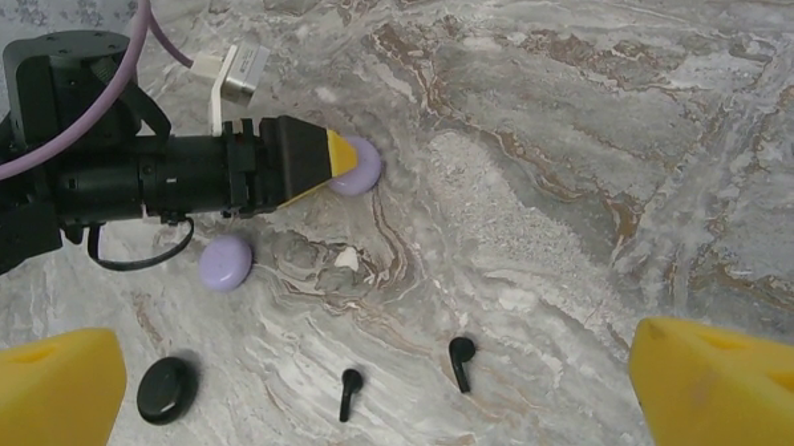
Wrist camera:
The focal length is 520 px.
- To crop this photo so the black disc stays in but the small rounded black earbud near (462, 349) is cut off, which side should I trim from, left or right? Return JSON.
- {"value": "right"}
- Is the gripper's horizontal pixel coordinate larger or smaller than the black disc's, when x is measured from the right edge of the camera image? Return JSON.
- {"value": "smaller"}
